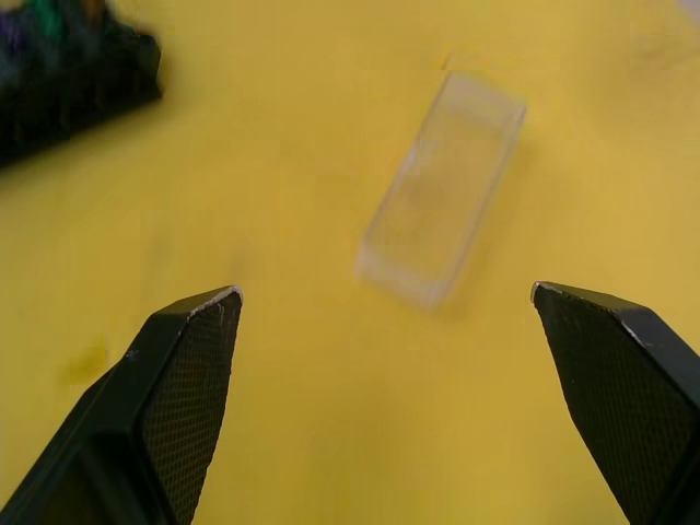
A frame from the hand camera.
1. Which object, the surface at [639, 509] or the surface at [73, 48], has more distance to the camera?
The surface at [73, 48]
2. Which object, the surface at [419, 318] or the surface at [630, 371], has more distance to the camera?
The surface at [419, 318]
3. Which object, the surface at [563, 336] or the surface at [82, 95], has more distance to the camera?
The surface at [82, 95]
4. Checking: how far is the surface at [661, 341] from my camera right now? In mm, please.
~67 mm
